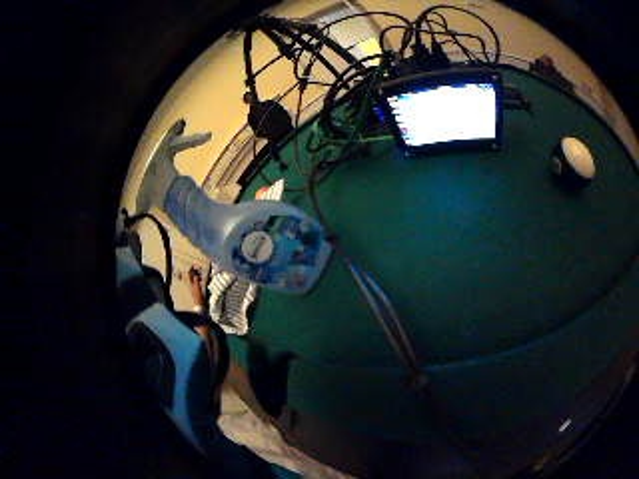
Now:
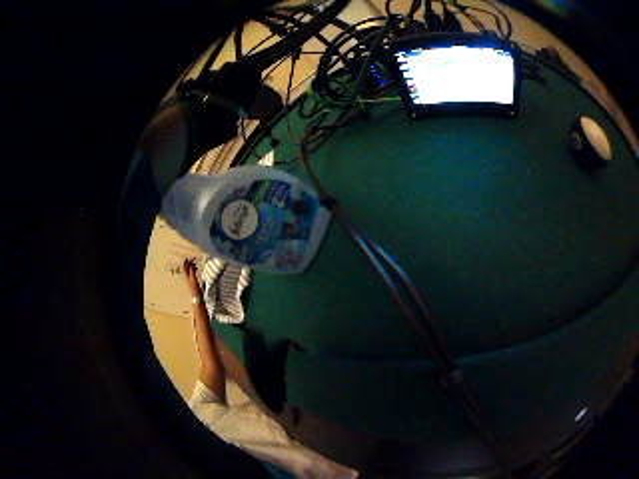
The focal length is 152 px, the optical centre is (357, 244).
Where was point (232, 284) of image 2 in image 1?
[239, 298]
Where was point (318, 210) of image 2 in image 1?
[323, 241]
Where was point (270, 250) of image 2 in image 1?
[281, 273]
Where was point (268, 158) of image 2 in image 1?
[278, 187]
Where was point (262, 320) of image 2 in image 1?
[265, 334]
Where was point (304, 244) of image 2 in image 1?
[310, 269]
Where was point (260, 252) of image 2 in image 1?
[273, 274]
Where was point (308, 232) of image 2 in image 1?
[313, 259]
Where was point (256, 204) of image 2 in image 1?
[272, 235]
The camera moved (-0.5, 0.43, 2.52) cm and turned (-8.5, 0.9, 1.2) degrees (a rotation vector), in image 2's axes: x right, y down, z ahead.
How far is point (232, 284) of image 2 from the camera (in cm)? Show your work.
Match in image 1: (239, 298)
Lens distortion: too large to triangulate
Estimated depth ≈ 24.4 cm
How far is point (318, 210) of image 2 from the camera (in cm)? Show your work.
Match in image 1: (323, 241)
Lens distortion: small
Corrected for the turn = (323, 241) rotated by (8.5, -0.9, -1.2) degrees = (320, 219)
Disparity in y = 219 - 210 = 9 px, too small to triangulate
Estimated depth ≈ 14.1 cm
